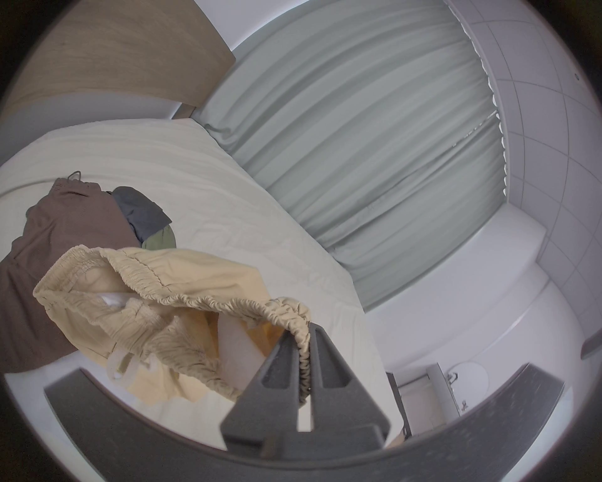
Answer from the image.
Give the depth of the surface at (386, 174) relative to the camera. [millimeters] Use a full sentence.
From where the picture was taken, the surface at (386, 174) is about 1146 millimeters away.
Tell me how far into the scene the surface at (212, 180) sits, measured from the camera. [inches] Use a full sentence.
The distance from the camera to the surface at (212, 180) is 24.5 inches.
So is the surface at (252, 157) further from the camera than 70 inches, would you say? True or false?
false
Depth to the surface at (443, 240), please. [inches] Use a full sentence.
The distance between the lens and the surface at (443, 240) is 59.6 inches.
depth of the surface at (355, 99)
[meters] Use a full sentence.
Relative to the camera, the surface at (355, 99) sits at a depth of 0.815 meters.
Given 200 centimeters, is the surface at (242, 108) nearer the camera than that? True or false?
true
